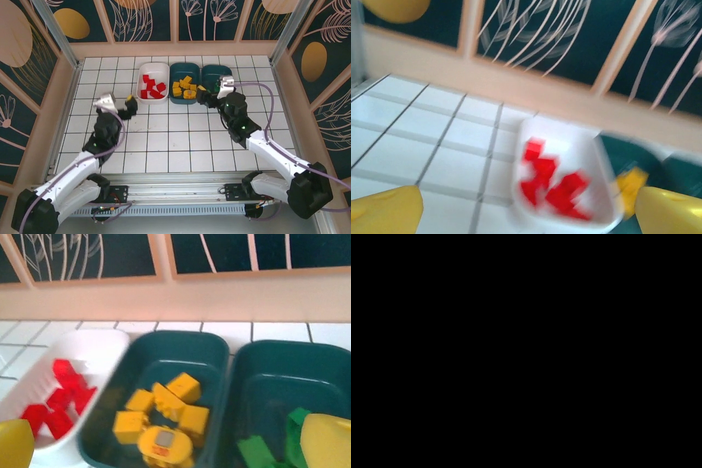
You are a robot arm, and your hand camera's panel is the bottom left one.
How far ahead of the fingertips is the green legos at (x=271, y=467), measured along the gripper's pointing direction?
1: 1119 millimeters
2: 266 millimeters
3: 546 millimeters
4: 130 millimeters
4
How far is the green legos at (x=271, y=467) displaced sideways from the gripper fingers?
1: right by 118 millimeters
2: left by 118 millimeters
1
Up or down in my own frame, to aim at the green legos at (x=271, y=467)?
1: down
2: up
1
